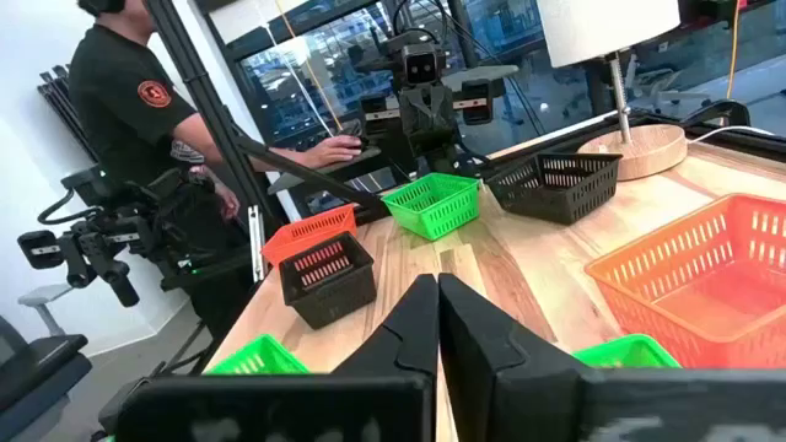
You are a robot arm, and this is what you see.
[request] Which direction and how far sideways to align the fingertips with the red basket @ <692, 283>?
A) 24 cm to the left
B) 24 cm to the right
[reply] B
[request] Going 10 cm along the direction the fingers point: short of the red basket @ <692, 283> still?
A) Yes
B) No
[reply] A
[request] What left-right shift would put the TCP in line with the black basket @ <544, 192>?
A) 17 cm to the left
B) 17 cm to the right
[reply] B
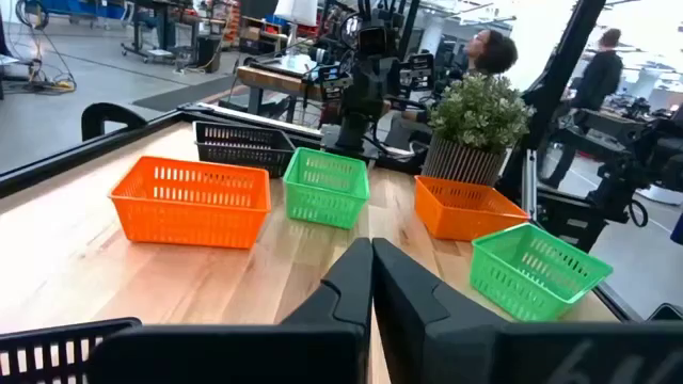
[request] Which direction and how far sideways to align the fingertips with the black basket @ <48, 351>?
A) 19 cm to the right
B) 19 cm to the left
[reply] B
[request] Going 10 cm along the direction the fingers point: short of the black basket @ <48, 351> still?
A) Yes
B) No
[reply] B
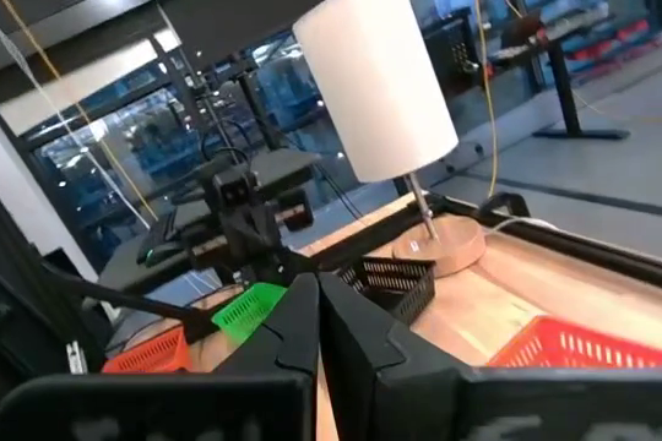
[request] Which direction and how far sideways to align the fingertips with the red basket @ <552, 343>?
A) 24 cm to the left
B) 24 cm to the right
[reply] B
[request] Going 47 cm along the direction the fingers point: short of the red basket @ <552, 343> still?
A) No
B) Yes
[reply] A
